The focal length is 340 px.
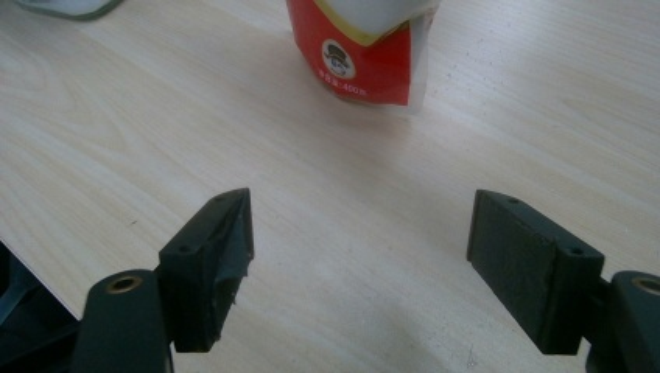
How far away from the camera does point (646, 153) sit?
19.1 centimetres

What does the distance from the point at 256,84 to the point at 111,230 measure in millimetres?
114

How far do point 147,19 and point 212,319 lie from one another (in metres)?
0.25

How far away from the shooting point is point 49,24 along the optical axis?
237 millimetres

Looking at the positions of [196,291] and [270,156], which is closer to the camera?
[196,291]

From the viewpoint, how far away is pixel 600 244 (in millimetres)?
157

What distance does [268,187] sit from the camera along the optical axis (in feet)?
0.55

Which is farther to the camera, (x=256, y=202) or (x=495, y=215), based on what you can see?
(x=256, y=202)

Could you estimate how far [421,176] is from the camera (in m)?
0.17

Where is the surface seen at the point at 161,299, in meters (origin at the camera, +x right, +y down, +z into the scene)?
(-0.032, 0.021, 0.063)

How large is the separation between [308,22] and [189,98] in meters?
0.08

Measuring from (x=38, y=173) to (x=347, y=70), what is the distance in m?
0.16

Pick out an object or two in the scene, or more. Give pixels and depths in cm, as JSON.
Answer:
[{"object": "red pouch", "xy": [358, 53], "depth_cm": 15.7}]

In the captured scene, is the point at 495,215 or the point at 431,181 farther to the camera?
the point at 431,181

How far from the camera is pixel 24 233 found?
149mm

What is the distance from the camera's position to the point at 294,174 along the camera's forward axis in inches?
6.76

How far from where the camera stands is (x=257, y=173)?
17.1 cm

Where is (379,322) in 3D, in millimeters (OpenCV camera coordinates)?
(20, 54, 134)
